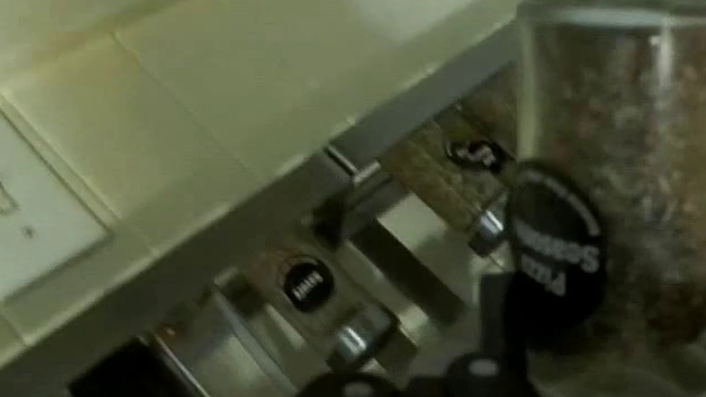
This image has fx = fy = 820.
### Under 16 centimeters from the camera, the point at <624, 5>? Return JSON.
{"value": true}

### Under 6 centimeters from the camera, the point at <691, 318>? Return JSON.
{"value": false}

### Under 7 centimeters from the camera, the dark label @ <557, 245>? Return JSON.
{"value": false}

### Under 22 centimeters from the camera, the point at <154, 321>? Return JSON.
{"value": false}

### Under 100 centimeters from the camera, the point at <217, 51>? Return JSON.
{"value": true}

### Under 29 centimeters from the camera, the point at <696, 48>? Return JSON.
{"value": true}

